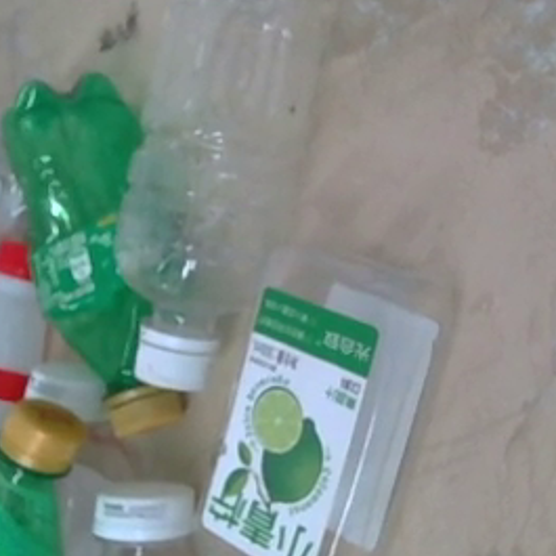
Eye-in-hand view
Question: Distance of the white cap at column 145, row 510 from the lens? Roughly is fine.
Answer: 13 inches.

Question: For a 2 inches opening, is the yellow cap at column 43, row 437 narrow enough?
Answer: Yep.

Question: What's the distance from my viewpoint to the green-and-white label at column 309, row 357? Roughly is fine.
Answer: 11 inches.

